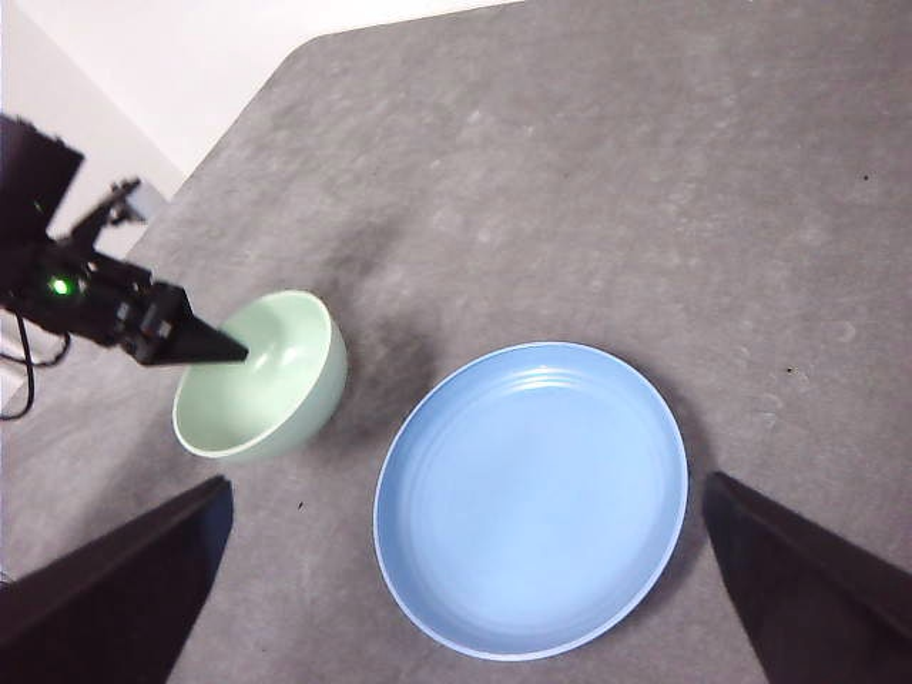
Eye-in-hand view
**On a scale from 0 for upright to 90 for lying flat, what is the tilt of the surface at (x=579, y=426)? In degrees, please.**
85°

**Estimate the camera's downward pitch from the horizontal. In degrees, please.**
46°

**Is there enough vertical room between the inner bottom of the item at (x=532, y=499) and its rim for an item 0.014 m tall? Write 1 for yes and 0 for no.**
1

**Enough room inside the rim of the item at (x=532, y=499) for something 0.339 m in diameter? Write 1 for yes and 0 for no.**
0

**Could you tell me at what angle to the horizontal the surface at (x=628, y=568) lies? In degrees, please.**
26°

